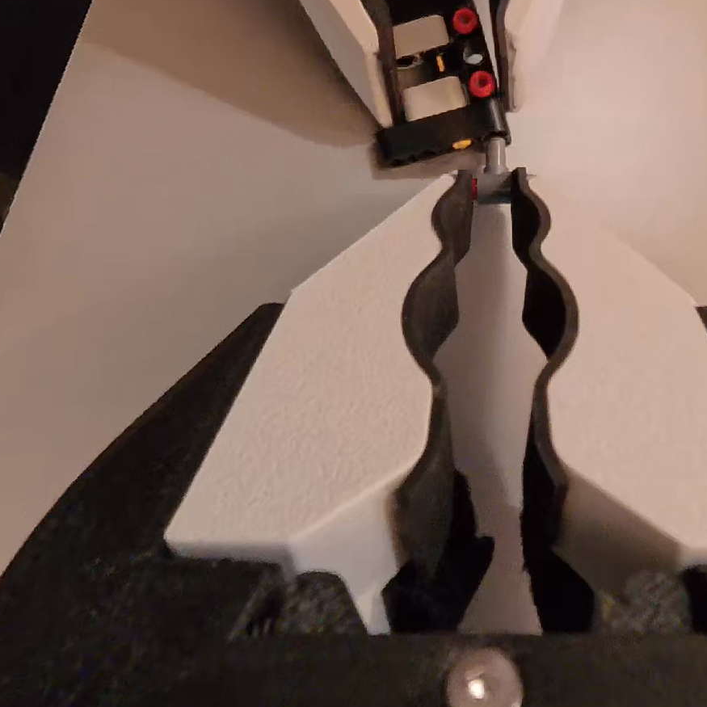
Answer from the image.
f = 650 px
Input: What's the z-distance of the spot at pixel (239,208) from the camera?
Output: Maybe 153 millimetres.
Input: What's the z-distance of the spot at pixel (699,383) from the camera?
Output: Maybe 76 millimetres.
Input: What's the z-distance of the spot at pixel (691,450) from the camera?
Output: Maybe 70 millimetres.
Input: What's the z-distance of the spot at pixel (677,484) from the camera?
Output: Maybe 67 millimetres.
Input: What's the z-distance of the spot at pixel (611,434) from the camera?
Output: Maybe 73 millimetres.
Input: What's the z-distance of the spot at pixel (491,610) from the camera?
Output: Maybe 150 millimetres.
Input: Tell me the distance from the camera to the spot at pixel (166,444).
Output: The camera is 82 millimetres from the spot at pixel (166,444).
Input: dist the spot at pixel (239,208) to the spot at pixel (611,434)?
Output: 106 millimetres
